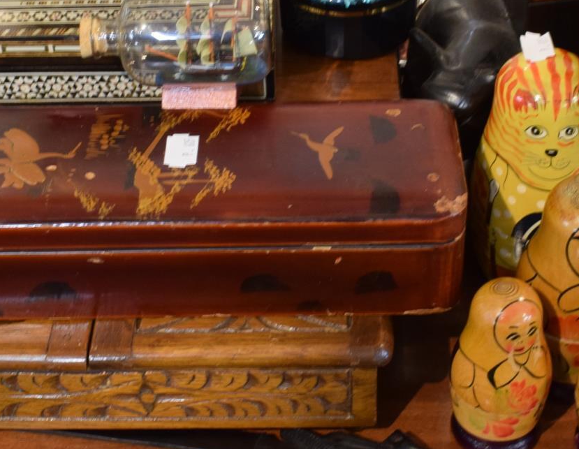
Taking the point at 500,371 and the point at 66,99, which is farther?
the point at 66,99

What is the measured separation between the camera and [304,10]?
0.74 m

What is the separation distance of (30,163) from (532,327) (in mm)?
327

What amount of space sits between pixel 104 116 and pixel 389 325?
24cm

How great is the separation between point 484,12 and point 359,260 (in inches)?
8.9

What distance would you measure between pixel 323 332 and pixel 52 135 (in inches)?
8.7

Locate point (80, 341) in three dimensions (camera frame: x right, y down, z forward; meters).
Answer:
(-0.13, 0.07, 0.64)

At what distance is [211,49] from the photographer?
0.67m

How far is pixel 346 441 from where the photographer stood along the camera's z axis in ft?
2.17

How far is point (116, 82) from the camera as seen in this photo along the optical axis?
69 centimetres

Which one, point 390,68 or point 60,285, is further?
point 390,68

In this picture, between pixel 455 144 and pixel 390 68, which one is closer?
pixel 455 144

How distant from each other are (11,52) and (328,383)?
0.31 m

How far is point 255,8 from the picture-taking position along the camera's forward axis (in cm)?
68

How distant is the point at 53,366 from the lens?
64 cm

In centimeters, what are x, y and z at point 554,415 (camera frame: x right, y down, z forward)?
(18, 13, 67)

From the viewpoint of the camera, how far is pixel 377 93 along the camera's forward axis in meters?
0.73

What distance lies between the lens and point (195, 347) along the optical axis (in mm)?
640

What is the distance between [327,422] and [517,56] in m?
0.27

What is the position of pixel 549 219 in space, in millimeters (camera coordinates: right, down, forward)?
(154, -3, 586)

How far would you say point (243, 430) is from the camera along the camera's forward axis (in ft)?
2.24
